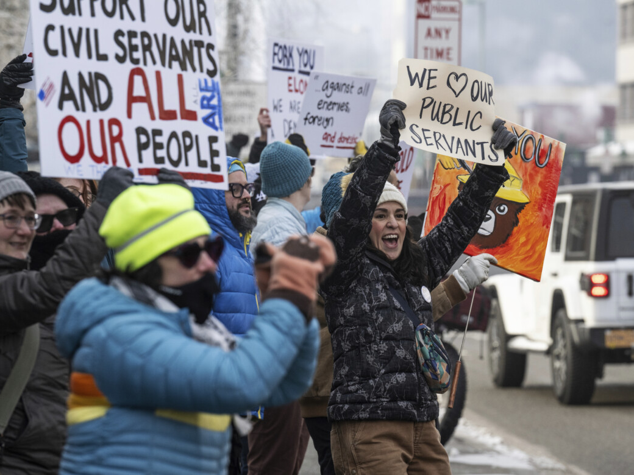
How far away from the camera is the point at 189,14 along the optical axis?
308 inches

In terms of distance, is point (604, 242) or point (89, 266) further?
point (604, 242)

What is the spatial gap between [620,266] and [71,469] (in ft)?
47.3

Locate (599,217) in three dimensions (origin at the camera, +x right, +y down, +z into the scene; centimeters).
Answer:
(272, -19, 1939)

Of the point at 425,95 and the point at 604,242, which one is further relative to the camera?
the point at 604,242

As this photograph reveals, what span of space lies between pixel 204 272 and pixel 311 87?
1078 centimetres

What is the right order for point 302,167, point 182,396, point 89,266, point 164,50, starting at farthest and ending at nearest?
point 302,167 → point 164,50 → point 89,266 → point 182,396

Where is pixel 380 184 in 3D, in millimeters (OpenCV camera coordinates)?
(241, -204, 7713)

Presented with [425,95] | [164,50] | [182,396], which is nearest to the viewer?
[182,396]

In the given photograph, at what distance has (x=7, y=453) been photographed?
6566 mm

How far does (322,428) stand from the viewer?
9664 mm

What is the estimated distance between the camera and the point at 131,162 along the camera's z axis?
7.15m

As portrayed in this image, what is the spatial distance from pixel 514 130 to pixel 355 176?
255 centimetres

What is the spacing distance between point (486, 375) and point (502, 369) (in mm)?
2621

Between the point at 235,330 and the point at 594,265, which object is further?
the point at 594,265

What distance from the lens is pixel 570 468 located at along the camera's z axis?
48.0ft

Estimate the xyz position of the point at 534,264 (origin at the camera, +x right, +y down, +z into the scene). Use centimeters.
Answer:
(114, 14, 1059)

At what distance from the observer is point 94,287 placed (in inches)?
196

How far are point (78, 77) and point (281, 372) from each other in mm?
2678

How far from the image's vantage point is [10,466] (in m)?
6.57

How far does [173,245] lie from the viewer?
4.91m

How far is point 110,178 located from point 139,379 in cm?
188

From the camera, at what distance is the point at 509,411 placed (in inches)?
778
